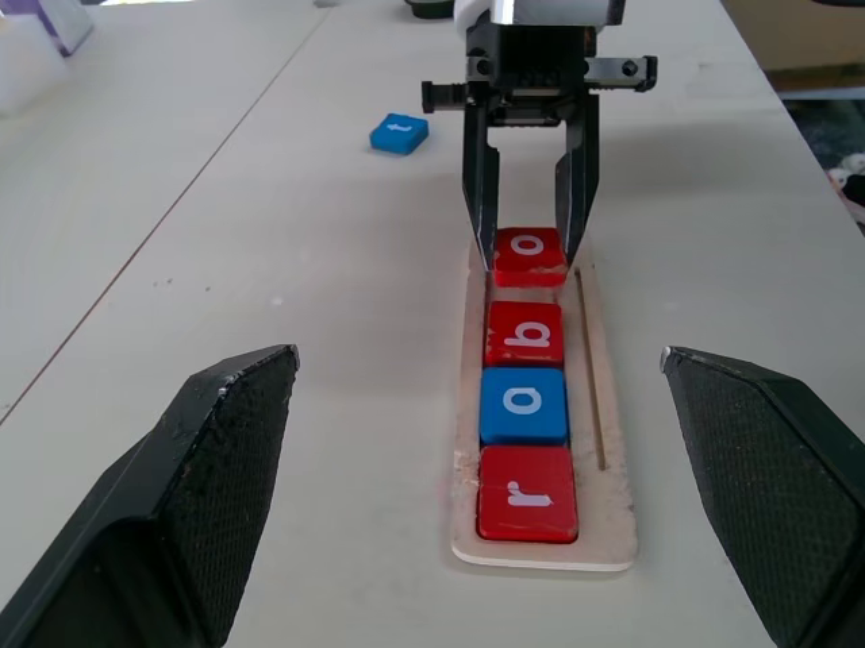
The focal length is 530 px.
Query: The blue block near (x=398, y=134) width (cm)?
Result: 3.4 cm
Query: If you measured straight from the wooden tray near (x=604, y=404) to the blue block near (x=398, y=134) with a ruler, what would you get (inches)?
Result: 9.1 in
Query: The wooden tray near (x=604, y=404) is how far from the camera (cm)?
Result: 20.0 cm
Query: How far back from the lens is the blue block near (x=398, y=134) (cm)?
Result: 34.5 cm
